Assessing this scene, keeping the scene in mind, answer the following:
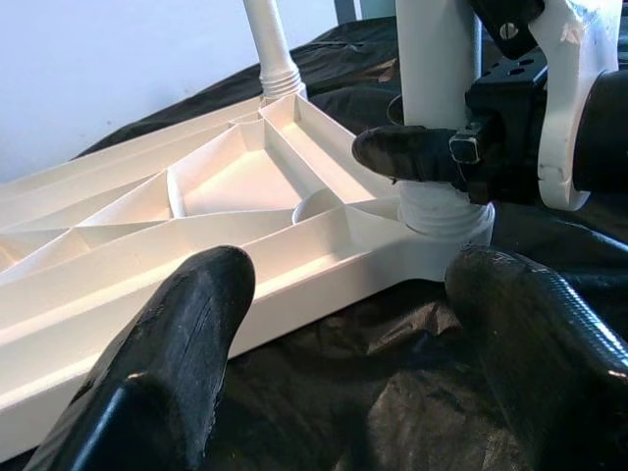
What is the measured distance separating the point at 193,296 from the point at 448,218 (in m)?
0.170

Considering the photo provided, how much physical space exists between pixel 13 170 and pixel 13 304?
1.365ft

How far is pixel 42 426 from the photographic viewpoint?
19.9cm

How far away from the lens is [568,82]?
0.138 metres

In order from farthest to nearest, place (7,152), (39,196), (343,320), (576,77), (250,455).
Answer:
(7,152)
(39,196)
(343,320)
(250,455)
(576,77)

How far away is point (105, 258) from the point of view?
0.867ft

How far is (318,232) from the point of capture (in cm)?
23.5

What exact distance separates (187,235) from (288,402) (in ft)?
0.454

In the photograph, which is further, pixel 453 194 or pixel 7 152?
pixel 7 152

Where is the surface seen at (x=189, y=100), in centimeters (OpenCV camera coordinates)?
(-20.7, -21.6, 64.5)

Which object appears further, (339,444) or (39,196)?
(39,196)

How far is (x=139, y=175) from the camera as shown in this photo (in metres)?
0.404

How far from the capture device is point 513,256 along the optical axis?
3.27 inches

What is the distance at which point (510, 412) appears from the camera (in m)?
0.075

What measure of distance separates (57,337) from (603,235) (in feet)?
0.996

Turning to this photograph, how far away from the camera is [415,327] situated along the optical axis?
0.209 metres

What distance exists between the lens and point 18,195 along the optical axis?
39.2 centimetres

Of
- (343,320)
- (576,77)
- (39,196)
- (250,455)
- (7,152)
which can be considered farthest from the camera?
(7,152)

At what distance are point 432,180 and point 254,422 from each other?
0.467 ft

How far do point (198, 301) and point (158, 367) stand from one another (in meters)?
0.016

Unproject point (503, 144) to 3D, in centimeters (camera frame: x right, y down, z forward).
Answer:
(7.8, -3.8, 16.8)

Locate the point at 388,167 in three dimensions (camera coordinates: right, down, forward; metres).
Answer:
(0.035, -0.034, 0.202)

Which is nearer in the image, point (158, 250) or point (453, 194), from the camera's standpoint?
point (453, 194)
